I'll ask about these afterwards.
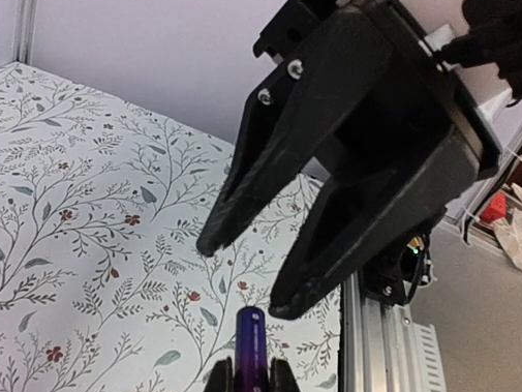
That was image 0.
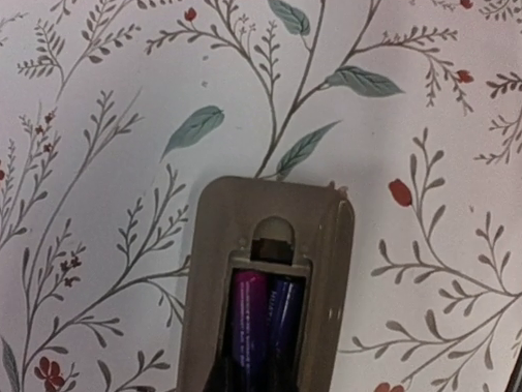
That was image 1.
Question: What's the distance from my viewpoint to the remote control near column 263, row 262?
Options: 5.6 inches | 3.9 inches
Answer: 3.9 inches

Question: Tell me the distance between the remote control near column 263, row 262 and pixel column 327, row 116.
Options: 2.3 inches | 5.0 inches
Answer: 2.3 inches

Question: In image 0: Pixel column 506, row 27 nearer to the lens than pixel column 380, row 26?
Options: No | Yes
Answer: Yes

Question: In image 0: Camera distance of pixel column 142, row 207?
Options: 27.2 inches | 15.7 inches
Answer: 15.7 inches

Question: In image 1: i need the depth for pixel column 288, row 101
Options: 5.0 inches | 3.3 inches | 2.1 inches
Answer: 5.0 inches

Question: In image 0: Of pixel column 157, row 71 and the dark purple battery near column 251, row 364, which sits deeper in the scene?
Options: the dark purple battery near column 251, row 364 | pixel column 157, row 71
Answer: pixel column 157, row 71

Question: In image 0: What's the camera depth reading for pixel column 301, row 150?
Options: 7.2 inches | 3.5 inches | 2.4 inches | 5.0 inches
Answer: 3.5 inches

